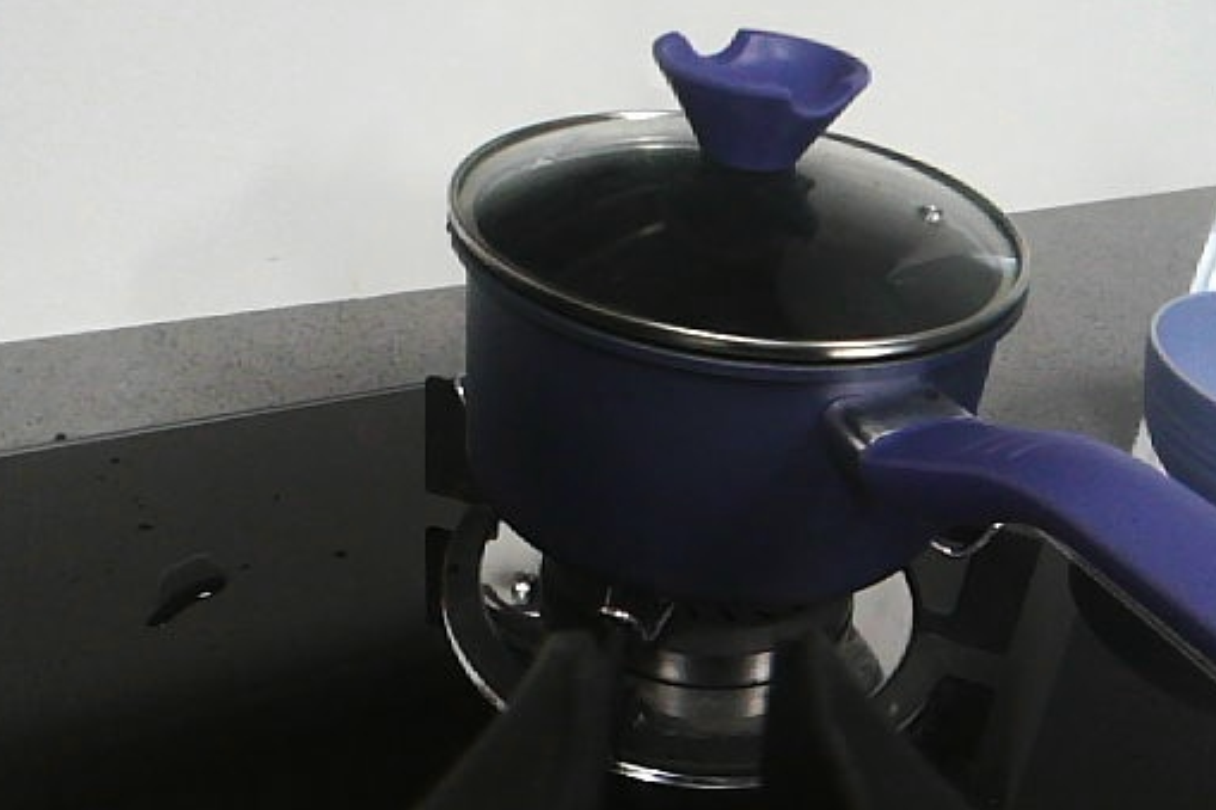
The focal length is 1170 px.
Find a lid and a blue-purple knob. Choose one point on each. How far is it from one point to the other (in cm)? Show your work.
Lid: pixel (579, 221), depth ≈ 31.7 cm
Blue-purple knob: pixel (758, 96), depth ≈ 30.2 cm
Gap in the image plane ≈ 5.6 cm
Depth gap = 31.7 - 30.2 = 1.5 cm
Distance = √(gap in the image plane² + depth gap²) = √(5.6² + 1.5²) = 5.8 cm
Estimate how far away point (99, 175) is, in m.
0.50
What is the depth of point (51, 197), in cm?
49.9
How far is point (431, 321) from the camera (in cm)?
56.7
